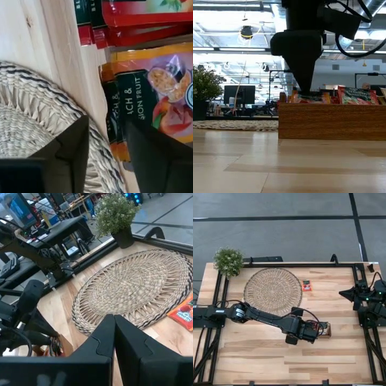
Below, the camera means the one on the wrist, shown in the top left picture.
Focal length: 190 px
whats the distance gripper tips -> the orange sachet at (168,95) 1.5 in, roughly.
